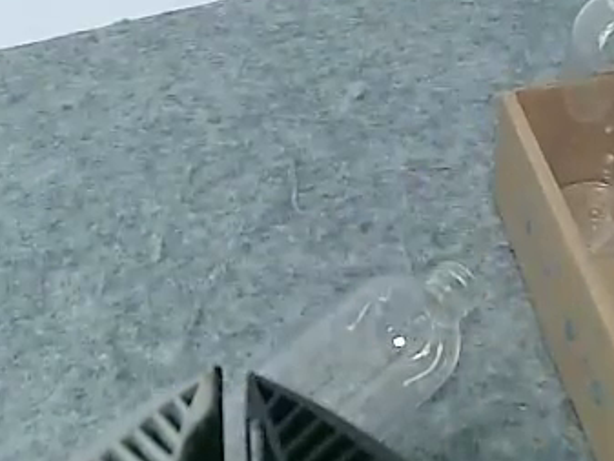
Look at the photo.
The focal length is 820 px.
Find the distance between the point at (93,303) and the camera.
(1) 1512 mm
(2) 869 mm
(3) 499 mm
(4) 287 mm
(4) 287 mm
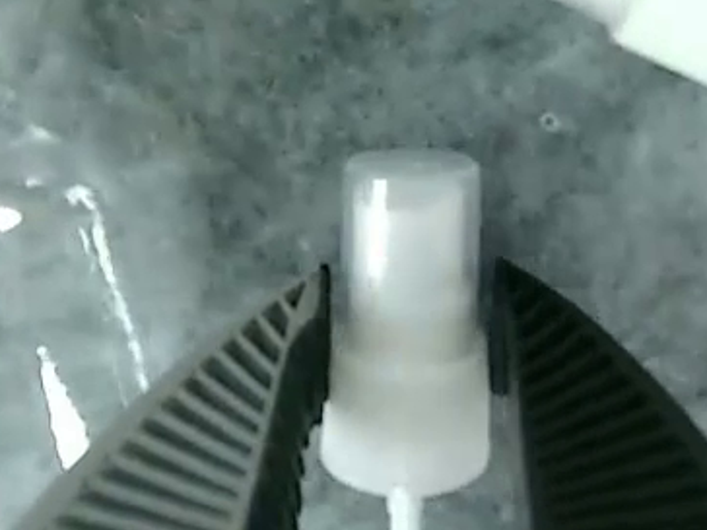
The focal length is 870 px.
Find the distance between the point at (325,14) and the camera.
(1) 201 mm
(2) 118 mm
(2) 118 mm
